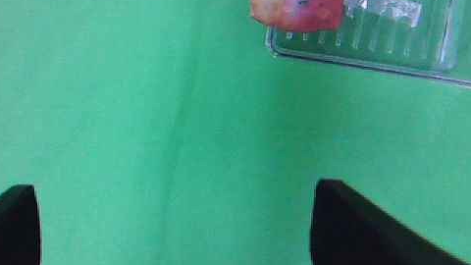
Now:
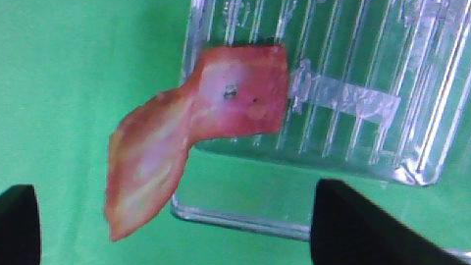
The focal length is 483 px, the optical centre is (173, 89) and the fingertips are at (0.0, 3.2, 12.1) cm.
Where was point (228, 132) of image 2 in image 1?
[302, 29]
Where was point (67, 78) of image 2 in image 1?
out of view
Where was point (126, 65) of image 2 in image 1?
out of view
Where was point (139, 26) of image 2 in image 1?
out of view
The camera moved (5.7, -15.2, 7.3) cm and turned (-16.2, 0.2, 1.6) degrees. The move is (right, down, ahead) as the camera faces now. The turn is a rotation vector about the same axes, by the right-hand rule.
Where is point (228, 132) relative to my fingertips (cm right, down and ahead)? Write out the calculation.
Match in image 1: (302, 29)
Lens distortion: small
Corrected for the turn = (302, 29) rotated by (16.2, -0.2, -1.6) degrees = (307, -123)
Shift in y = -123 − 132 = -255 px
Pixels from centre = -123 − 89 = -212 px
Depth = (focal length × move down − pixels from centre × move ahead) / shift = (483 × (-15.2) − (-212) × 7.3) / (-255) = (-7341.6 − (-1547.6)) / (-255) = -5794 / (-255) = 22.7 cm
Right of the camera = (x − centre x) × depth / focal length = (228 − 173) × 22.7 / 483 = 2.6 cm
Down from the camera = (y − centre y) × depth / focal length = (132 − 89) × 22.7 / 483 = 2.0 cm
From the fingertips = (right, down, depth) − fingertips = (2.6, 2.0, 22.7) − (0.0, 3.2, 12.1) = (2.6, -1.2, 10.6) cm
Between the fingers? no
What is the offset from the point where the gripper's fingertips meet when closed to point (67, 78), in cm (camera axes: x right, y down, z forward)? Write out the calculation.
Match in image 1: out of view, so can't triangulate
Depth by eye ≈ 23.4 cm
Right of the camera = (x − centre x) × depth / focal length = (67 − 173) × 23.4 / 483 = -5.1 cm
Down from the camera = (y − centre y) × depth / focal length = (78 − 89) × 23.4 / 483 = -0.5 cm
From the fingertips = (right, down, depth) − fingertips = (-5.1, -0.5, 23.4) − (0.0, 3.2, 12.1) = (-5.1, -3.7, 11.3) cm
Between the fingers? no
